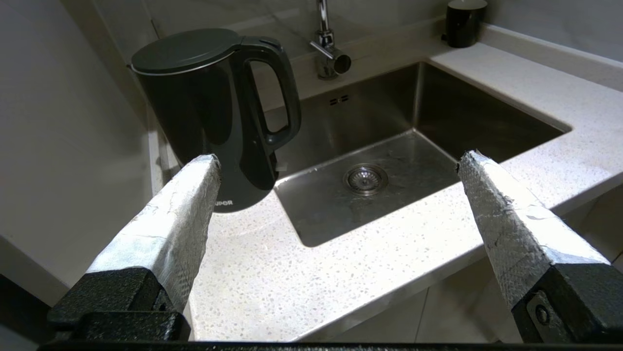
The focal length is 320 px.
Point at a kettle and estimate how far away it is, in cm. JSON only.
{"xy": [191, 67], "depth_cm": 34.1}
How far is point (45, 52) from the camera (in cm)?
31.0
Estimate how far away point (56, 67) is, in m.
0.323
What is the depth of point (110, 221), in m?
0.317
